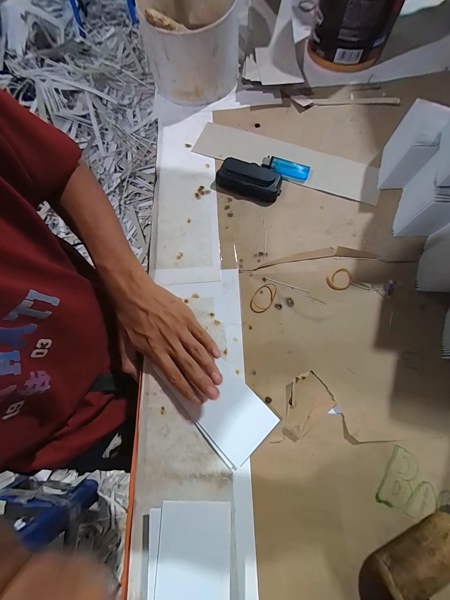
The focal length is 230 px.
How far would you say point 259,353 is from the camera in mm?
317

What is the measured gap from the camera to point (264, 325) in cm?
32.7

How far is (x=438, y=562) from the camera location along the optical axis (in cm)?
22.1

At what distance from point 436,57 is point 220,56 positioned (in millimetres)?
434

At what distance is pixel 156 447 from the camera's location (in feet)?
0.944

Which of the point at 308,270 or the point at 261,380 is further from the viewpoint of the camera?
the point at 308,270

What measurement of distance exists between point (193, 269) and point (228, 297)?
70mm

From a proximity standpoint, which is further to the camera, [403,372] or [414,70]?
[414,70]

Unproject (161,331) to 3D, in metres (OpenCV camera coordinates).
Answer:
(-0.084, 0.042, 0.300)

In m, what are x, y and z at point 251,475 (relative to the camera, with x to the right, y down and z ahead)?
(0.032, 0.212, 0.275)

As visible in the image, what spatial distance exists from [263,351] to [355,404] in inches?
5.15

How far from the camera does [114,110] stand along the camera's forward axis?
1.219m

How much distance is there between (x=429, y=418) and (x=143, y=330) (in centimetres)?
37.7

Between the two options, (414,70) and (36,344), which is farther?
(414,70)

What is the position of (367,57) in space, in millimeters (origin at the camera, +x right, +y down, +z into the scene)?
(277, -470, 442)

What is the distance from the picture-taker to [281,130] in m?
0.421

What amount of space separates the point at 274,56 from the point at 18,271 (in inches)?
22.71

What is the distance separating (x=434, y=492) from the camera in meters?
0.266

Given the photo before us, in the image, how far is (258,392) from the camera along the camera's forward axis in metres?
0.302

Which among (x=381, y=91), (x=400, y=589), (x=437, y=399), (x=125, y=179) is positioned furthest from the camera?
(x=125, y=179)

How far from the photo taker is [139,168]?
3.938 feet

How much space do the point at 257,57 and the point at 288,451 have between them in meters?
0.695

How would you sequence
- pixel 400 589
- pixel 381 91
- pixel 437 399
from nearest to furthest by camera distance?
pixel 400 589
pixel 437 399
pixel 381 91
